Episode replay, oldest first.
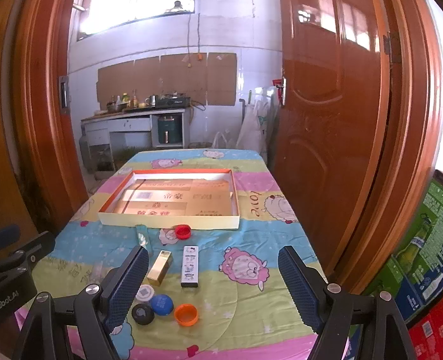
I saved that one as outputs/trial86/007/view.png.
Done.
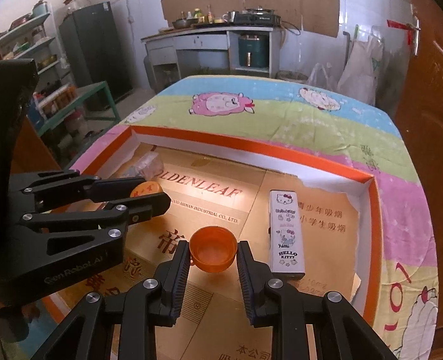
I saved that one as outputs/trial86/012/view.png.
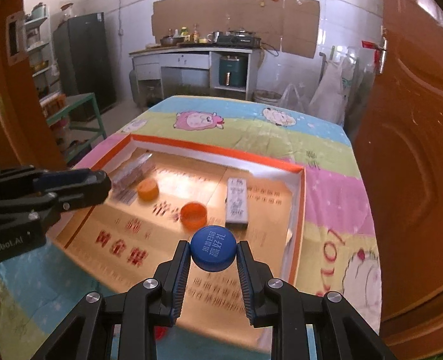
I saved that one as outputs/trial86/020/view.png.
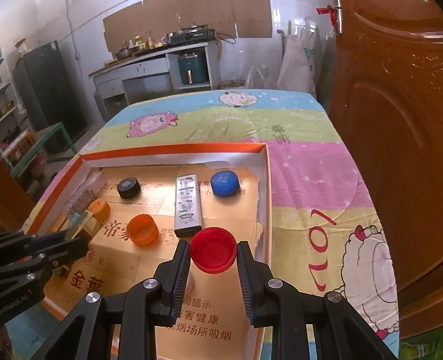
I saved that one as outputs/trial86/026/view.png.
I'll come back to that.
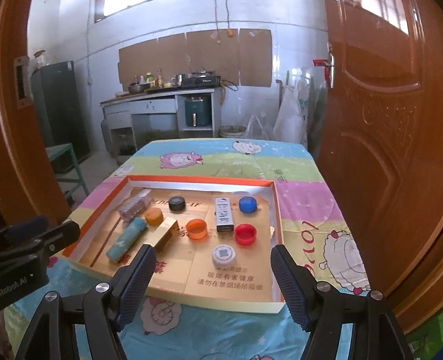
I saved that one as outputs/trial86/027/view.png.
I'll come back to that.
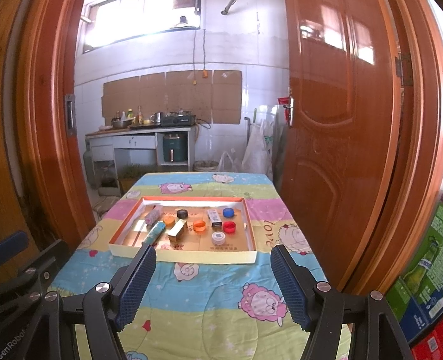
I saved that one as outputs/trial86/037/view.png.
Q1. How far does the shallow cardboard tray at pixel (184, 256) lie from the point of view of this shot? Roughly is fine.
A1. 339mm

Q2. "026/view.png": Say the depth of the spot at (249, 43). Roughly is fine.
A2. 1505mm

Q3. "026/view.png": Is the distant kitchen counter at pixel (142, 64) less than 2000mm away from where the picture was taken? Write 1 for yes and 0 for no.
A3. 1

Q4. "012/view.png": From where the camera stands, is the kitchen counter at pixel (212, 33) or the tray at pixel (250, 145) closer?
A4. The tray

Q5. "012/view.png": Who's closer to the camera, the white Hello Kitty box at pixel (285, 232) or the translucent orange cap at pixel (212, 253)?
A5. The translucent orange cap

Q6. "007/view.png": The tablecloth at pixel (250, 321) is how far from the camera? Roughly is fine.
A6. 201mm

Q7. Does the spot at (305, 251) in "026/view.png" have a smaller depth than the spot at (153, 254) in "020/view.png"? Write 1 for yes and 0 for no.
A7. 1

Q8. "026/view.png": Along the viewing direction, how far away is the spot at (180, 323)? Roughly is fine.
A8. 118mm

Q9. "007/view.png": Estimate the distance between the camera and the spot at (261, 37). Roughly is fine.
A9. 1844mm

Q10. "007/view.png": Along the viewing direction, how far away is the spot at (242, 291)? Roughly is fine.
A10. 245mm

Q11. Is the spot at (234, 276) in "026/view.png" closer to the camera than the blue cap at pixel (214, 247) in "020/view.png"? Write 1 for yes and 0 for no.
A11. 0

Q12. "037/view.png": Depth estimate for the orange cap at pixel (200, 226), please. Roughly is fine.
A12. 450mm

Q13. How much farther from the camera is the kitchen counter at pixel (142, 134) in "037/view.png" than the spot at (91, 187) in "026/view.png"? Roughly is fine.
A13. 1554mm

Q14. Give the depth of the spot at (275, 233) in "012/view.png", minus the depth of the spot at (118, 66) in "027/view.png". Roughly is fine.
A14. -1770mm

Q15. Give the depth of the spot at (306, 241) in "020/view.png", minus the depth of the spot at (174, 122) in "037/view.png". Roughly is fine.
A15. -1539mm

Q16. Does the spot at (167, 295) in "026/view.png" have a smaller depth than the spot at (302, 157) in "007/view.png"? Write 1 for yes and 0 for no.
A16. 1

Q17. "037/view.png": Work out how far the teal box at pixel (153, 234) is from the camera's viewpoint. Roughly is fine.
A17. 401mm

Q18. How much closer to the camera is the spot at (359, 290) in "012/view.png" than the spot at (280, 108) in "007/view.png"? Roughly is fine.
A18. 1062mm

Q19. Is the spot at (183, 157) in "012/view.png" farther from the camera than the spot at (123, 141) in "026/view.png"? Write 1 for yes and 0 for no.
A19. 0

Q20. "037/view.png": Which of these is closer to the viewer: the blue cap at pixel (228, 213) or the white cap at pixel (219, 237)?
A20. The white cap

